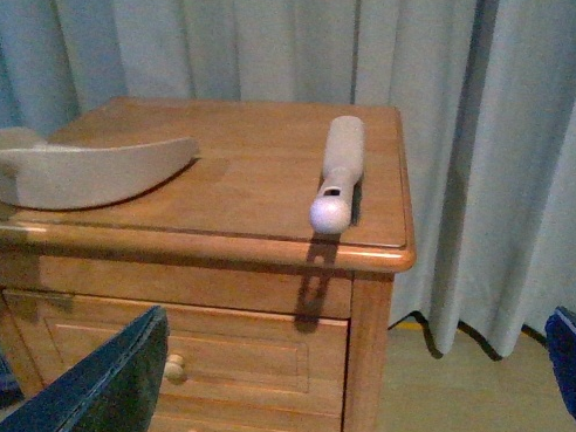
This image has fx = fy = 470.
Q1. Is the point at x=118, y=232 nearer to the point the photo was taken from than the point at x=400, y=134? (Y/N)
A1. Y

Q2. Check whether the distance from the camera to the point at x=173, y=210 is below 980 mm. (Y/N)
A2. Y

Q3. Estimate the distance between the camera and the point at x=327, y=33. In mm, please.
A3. 717 mm

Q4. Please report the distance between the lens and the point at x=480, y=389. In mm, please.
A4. 855 mm

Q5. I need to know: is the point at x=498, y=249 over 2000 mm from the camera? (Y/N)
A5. N

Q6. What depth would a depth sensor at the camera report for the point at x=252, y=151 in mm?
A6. 554 mm

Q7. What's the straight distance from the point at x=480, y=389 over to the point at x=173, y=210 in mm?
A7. 707 mm

